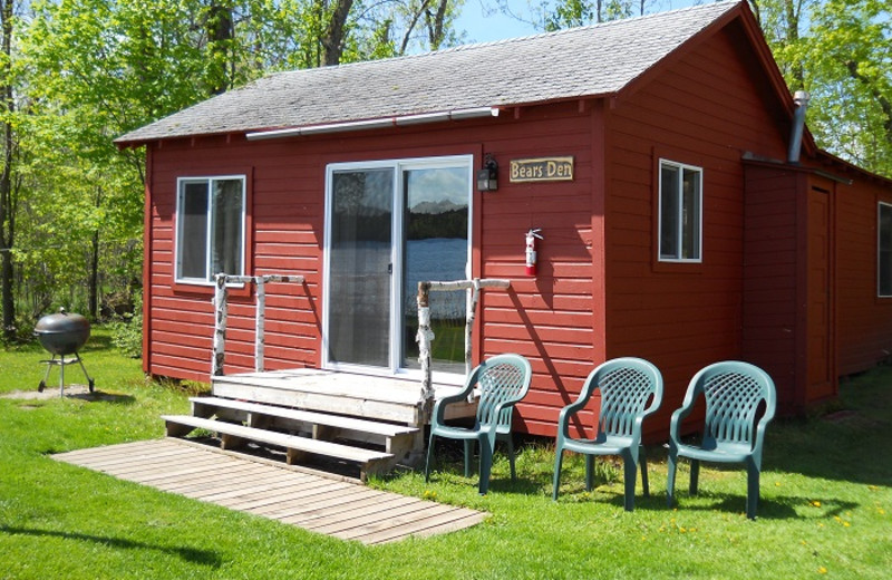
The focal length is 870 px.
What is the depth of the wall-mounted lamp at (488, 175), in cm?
746.9
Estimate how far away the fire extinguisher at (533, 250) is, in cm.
722.3
